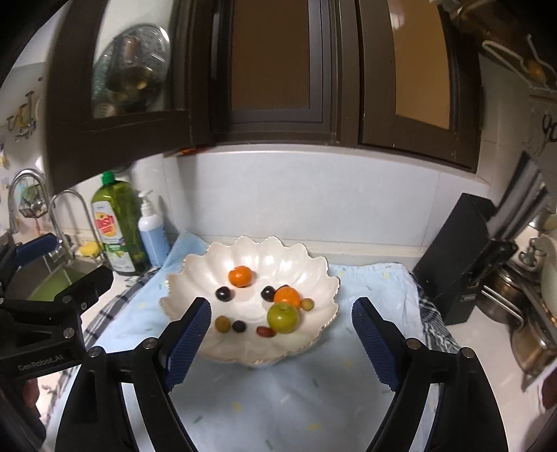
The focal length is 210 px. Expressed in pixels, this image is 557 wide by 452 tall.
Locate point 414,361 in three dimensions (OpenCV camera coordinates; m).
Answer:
(0.049, 0.045, 0.059)

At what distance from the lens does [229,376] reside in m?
0.245

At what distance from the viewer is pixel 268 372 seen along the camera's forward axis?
9.99 inches

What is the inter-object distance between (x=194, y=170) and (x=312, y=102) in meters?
0.315

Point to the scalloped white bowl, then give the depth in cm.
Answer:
[315,266], 38.5 cm

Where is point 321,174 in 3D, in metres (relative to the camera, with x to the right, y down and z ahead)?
(0.074, -0.121, 0.380)

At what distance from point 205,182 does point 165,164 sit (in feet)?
0.345

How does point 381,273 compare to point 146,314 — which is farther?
point 381,273

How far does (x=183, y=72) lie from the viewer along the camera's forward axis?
0.883ft

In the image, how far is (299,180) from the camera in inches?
15.37

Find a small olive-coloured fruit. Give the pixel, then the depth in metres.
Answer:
[307,304], 0.338 metres

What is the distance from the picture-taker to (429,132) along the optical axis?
1.174 feet

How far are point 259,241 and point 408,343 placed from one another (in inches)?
16.21

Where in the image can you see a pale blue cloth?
[299,393]

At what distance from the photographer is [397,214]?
15.79 inches

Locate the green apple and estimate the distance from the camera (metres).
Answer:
[283, 317], 0.289 metres

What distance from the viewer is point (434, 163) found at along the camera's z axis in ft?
1.228

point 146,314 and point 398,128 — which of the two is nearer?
point 146,314

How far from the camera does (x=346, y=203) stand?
404mm
